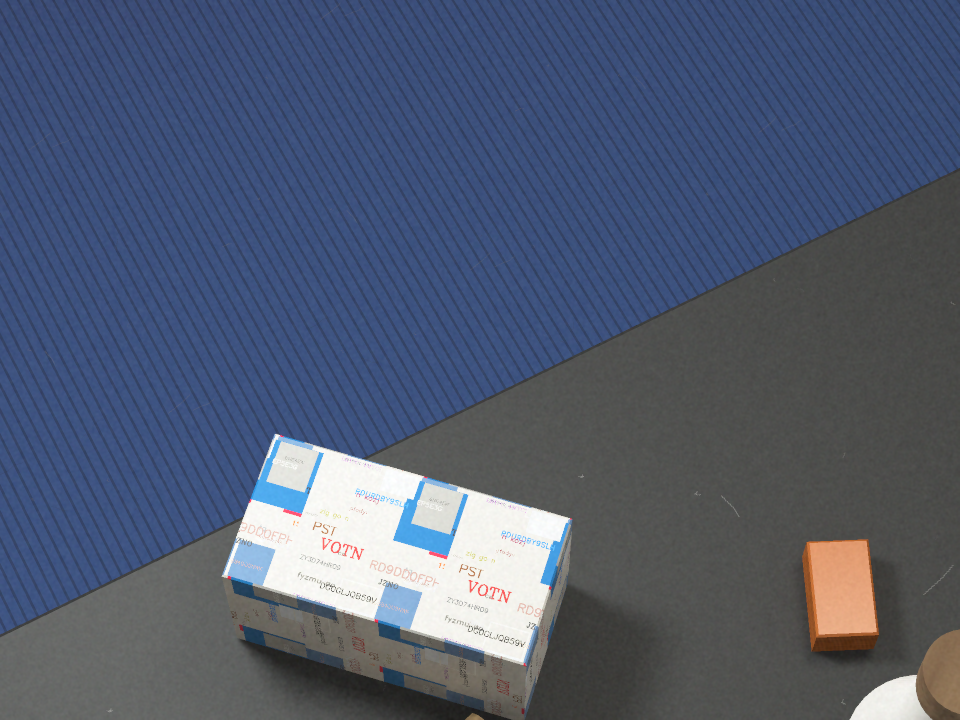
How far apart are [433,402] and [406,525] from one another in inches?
37.89

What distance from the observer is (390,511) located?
1084 mm

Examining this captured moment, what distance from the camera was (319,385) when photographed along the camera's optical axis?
6.722 feet

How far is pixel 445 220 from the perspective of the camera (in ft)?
6.919

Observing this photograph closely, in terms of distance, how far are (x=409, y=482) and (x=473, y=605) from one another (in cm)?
5.9

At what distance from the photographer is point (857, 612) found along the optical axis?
3.688 ft

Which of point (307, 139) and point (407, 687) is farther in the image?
point (307, 139)

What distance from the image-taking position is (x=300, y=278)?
208.8 centimetres

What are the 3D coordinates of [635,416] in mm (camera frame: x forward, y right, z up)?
(1184, 68, -25)

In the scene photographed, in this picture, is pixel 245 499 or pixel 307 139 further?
pixel 307 139

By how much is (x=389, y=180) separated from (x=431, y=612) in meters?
1.087

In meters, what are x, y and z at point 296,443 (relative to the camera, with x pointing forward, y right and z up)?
(1.096, -0.075, -0.034)

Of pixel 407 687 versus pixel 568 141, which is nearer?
pixel 407 687

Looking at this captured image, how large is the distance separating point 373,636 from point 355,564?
0.031 m

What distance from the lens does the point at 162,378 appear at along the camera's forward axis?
6.731ft

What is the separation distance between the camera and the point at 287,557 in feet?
3.528

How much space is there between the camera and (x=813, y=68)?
216.7 cm
